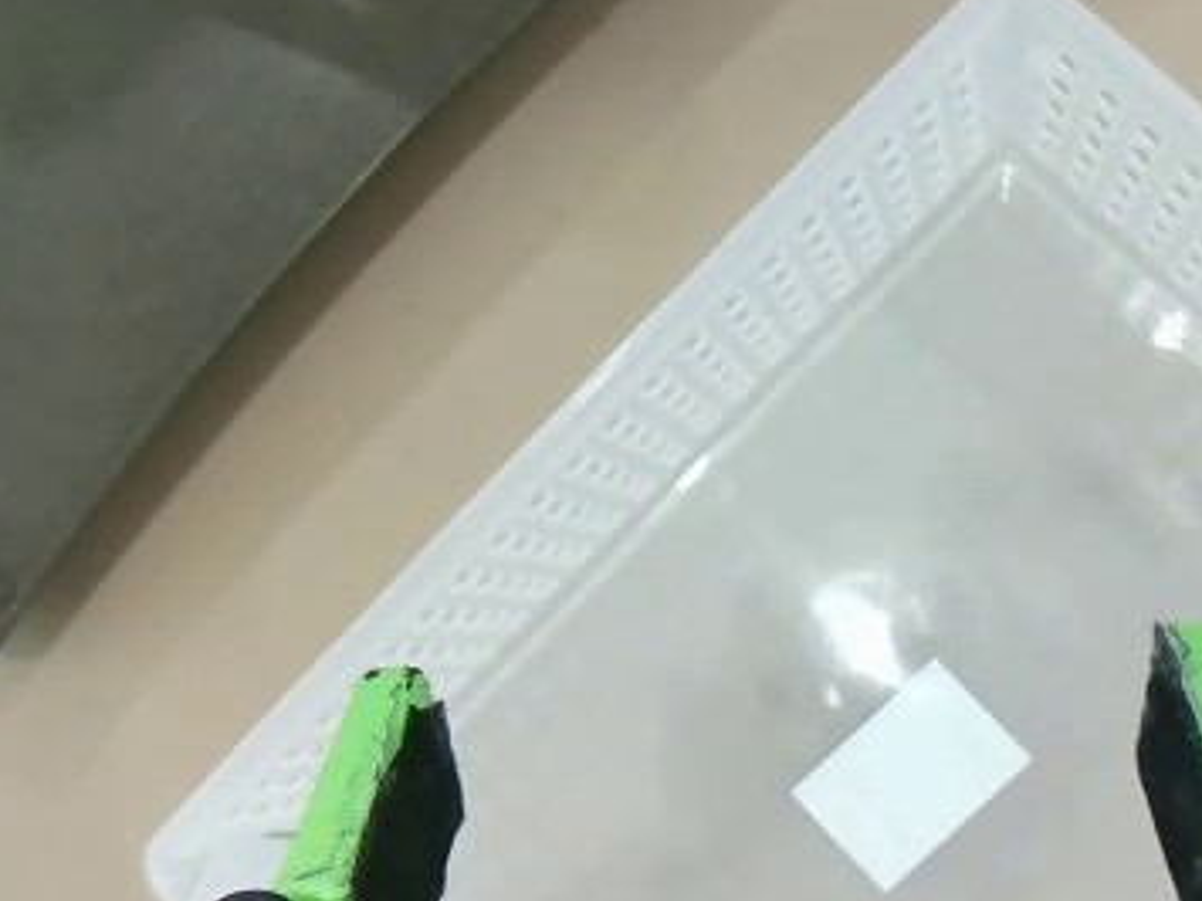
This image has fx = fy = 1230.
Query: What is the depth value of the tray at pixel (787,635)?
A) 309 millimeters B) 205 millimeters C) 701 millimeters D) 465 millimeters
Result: A
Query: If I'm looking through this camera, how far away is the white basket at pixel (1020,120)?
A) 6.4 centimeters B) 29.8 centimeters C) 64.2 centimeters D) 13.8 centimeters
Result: B
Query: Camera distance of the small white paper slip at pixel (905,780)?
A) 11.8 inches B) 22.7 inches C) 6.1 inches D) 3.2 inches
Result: A
